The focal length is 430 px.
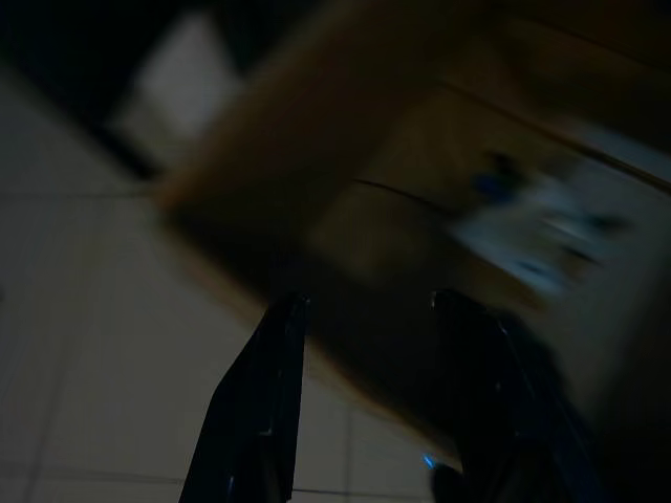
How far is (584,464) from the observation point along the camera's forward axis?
0.061 metres

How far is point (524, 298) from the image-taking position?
1.052 ft

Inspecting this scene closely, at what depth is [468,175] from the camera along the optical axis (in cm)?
38.0

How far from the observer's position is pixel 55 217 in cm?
82.1

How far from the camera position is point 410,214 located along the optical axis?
374 millimetres

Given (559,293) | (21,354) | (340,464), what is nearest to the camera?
(559,293)

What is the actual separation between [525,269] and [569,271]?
31 millimetres

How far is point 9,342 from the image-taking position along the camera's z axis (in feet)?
2.560

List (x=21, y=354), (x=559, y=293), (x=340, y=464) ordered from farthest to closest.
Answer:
(x=21, y=354) → (x=340, y=464) → (x=559, y=293)

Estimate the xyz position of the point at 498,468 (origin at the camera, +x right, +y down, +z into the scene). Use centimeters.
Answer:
(2.5, 3.5, 6.9)

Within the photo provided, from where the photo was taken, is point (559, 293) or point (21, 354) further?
point (21, 354)

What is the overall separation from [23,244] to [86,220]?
129 mm

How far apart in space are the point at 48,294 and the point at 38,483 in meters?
0.319

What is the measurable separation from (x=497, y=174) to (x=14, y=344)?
0.870m

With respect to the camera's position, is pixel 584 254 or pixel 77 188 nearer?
pixel 584 254

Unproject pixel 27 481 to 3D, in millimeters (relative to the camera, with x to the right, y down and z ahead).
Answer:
(-475, 351, 651)

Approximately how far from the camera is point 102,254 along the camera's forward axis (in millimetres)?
798

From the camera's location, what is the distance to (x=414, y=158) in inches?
15.60

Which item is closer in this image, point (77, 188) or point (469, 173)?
point (469, 173)

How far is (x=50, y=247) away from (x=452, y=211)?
782 mm

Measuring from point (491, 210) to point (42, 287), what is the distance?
819 mm

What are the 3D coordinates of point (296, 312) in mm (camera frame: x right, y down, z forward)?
(-9, 13, 89)

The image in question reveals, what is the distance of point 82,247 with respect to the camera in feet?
2.641
